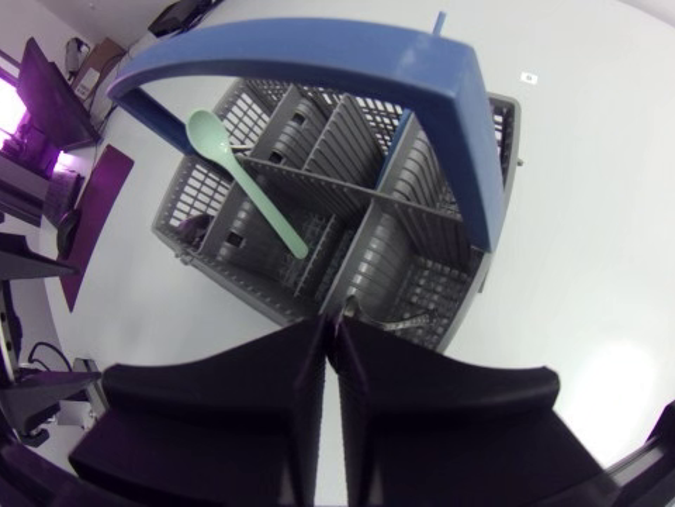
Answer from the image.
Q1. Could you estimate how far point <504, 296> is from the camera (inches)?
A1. 8.5 in

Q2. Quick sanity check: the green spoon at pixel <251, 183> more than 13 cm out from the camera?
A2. Yes

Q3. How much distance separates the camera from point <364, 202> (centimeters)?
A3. 17.5 cm

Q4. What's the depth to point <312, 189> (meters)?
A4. 0.196 m

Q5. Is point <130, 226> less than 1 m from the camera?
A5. Yes

